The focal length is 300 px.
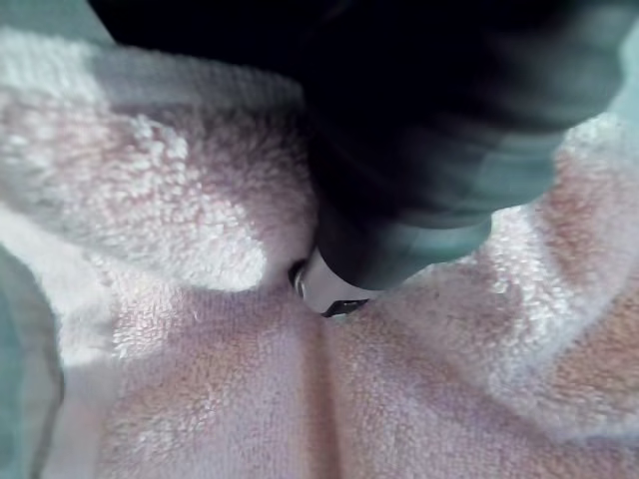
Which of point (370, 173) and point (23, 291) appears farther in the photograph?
point (23, 291)

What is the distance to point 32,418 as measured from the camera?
0.116m

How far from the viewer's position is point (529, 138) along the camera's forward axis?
0.061 metres

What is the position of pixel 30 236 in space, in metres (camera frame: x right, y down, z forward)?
(-0.110, -0.005, 0.111)

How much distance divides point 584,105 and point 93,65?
0.396ft

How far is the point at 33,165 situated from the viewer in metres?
0.089

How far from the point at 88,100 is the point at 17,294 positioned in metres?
0.079

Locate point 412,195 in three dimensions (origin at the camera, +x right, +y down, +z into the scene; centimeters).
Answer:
(2.1, -1.3, 7.4)

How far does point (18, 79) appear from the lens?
83mm

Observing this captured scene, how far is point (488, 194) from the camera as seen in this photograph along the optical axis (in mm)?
70

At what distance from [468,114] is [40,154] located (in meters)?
0.116

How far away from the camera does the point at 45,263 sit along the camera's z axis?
0.377 feet

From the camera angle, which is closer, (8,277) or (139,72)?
(139,72)

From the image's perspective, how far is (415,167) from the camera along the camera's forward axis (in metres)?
0.069

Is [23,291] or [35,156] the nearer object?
[35,156]

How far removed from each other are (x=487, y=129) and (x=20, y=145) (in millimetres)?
123

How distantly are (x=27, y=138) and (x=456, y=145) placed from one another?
116 millimetres

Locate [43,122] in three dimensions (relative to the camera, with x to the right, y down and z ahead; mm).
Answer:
(-82, -37, 87)

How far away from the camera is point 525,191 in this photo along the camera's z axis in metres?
0.073

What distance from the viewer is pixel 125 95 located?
9.0cm

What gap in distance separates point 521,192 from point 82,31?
14.3 cm
